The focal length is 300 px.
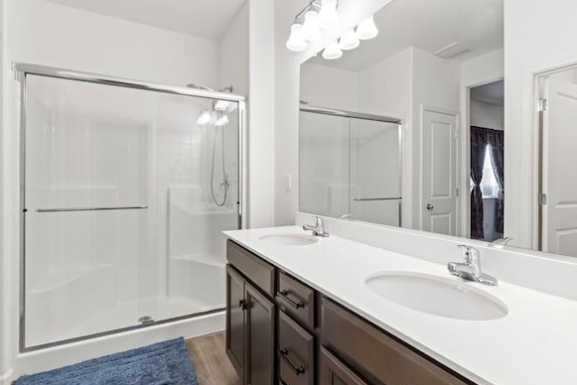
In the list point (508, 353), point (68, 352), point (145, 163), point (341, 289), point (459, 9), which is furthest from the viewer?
point (145, 163)

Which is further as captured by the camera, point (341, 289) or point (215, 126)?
point (215, 126)

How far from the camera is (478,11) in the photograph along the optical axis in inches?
41.1

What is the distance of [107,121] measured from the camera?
2.29 meters

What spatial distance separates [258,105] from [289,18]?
2.19 feet

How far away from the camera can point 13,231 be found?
1710 millimetres

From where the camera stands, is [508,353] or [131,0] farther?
[131,0]

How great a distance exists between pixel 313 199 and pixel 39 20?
8.20 ft

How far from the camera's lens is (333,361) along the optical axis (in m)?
0.83

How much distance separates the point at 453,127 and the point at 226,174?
1755mm

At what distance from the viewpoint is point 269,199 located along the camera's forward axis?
246 cm

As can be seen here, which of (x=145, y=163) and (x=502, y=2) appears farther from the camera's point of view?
(x=145, y=163)

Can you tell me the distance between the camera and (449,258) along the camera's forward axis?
1096mm

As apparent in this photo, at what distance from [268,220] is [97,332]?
1.37m

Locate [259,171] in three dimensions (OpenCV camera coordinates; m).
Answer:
(-0.23, -0.17, 2.42)

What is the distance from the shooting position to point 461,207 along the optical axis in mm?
1111

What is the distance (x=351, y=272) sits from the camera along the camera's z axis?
102 cm

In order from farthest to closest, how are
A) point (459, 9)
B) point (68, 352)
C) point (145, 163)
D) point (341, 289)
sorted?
point (145, 163)
point (68, 352)
point (459, 9)
point (341, 289)

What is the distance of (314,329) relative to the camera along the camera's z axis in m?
0.94

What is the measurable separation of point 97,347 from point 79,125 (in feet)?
5.11

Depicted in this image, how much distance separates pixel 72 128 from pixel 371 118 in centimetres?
212

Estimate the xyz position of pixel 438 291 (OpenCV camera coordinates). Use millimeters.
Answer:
(483, 318, 962)

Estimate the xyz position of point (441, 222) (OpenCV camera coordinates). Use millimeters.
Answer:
(607, 120, 1182)
